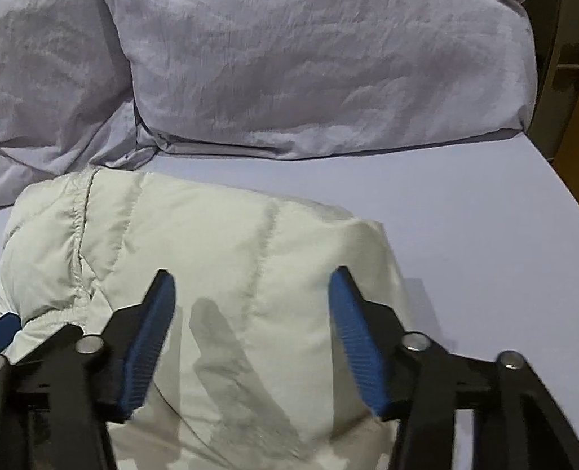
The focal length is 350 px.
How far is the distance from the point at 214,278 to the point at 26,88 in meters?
0.419

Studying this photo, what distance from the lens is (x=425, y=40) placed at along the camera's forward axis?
32.5 centimetres

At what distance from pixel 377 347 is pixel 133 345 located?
0.060m

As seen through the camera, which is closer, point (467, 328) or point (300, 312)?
point (300, 312)

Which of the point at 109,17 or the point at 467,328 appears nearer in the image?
the point at 467,328

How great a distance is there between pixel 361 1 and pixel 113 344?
368 millimetres

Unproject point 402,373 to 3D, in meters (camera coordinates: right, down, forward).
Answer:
(0.027, 0.033, 0.075)

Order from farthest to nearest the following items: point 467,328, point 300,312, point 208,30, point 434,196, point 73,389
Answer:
point 434,196 → point 208,30 → point 467,328 → point 300,312 → point 73,389

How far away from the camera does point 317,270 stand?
13.1cm

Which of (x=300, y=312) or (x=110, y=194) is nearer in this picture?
(x=300, y=312)

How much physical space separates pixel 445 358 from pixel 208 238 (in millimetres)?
107

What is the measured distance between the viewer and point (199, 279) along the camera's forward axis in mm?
140

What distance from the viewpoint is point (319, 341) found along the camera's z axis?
0.122 meters

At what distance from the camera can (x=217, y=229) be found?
14.9 centimetres

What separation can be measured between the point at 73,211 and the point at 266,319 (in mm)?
132

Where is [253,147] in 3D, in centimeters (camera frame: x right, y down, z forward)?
(-4.5, -11.0, 42.3)

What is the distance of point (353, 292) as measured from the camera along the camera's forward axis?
0.350 feet

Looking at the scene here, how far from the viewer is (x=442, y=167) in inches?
15.42

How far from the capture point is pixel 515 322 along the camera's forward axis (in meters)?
0.266

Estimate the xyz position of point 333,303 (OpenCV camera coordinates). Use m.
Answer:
(0.015, 0.023, 0.116)

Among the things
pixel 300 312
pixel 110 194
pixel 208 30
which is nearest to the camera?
pixel 300 312

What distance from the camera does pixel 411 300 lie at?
0.296 meters

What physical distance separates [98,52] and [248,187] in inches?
10.90
